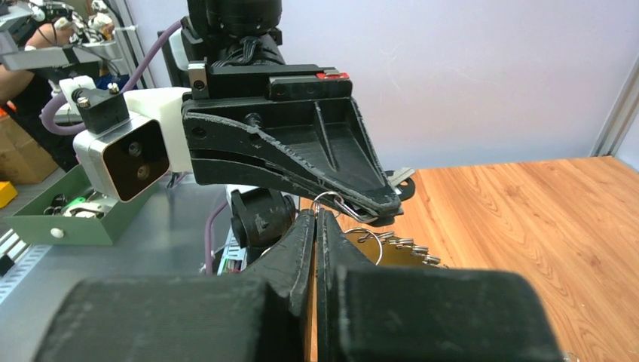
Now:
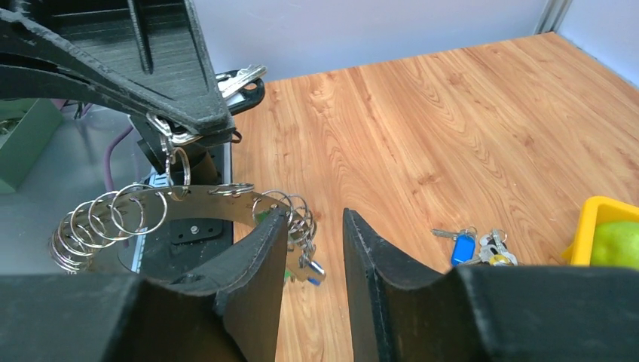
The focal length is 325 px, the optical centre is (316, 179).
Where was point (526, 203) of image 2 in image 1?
[598, 328]
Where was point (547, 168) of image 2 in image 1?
[619, 293]
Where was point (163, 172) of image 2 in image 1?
[244, 246]
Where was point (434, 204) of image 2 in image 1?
hidden
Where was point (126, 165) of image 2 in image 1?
[205, 234]
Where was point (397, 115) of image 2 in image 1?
[456, 219]
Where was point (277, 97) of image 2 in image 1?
hidden
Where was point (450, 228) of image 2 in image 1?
hidden
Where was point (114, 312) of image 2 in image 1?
on the gripper
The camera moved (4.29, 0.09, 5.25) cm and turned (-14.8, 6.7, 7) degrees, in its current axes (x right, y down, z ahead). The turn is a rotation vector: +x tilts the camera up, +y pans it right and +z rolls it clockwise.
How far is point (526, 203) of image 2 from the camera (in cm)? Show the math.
In image 1: (598, 328)
Lens distortion: small
With the camera's turn undone = (598, 328) rotated by (14.8, -6.7, -7) degrees = (531, 200)
Parallax in x = 531 − 526 = 5 px, too small to triangulate
Depth by eye ≈ 42.6 cm
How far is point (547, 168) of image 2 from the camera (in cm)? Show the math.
In image 1: (619, 293)
Lens distortion: small
With the camera's turn undone = (619, 293) rotated by (14.8, -6.7, -7) degrees = (550, 169)
Parallax in x = 550 − 547 = 3 px, too small to triangulate
Depth by eye ≈ 46.0 cm
